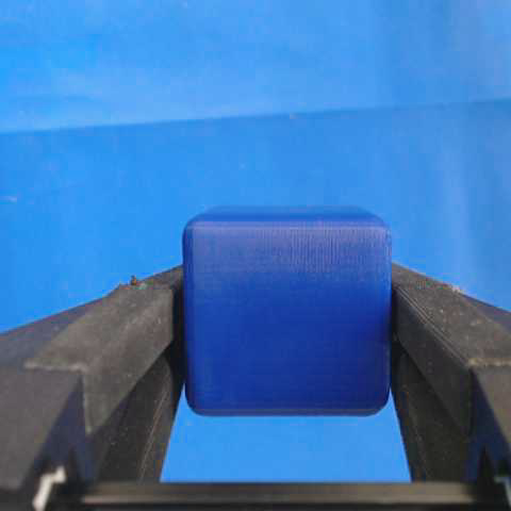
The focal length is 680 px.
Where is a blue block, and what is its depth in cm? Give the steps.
Pixel: (286, 309)
Edge pixels: (183, 311), (391, 311)
Size in pixels = 391 - 183 = 208 px
Physical size: about 4.0 cm
Distance = focal length * physical size / size in pixels = 680 * 4.0 / 208 = 13.1 cm
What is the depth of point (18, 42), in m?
0.392
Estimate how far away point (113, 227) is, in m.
0.397
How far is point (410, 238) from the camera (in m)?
0.394
